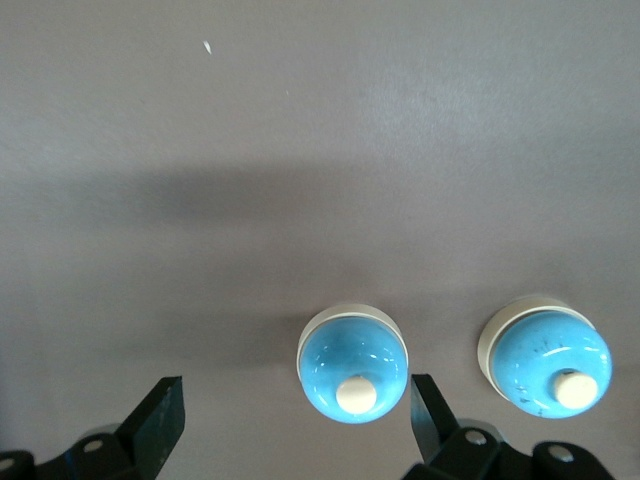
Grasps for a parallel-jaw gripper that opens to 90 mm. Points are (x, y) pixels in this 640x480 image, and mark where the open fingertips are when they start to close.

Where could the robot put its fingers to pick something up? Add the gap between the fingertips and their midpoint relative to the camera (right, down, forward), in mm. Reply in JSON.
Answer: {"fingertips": [[545, 277], [548, 420]], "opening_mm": 88, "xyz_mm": [125, 61, 214]}

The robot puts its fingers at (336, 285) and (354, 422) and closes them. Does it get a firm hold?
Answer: Yes

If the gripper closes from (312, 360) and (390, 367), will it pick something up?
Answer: No

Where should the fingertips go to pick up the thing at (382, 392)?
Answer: [[279, 362], [425, 350]]

